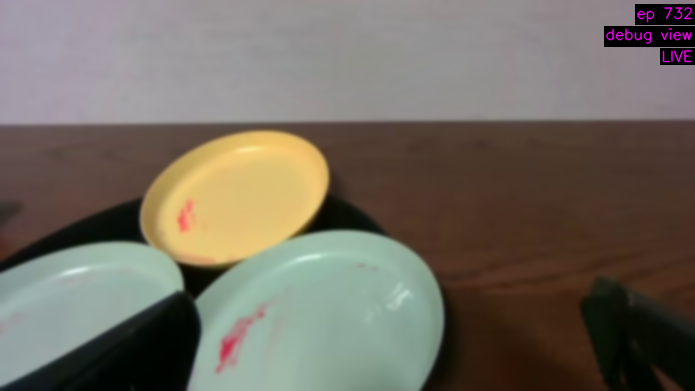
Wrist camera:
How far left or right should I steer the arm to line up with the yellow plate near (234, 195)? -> 15.4 cm left
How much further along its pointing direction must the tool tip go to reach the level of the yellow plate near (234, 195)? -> ~28.9 cm
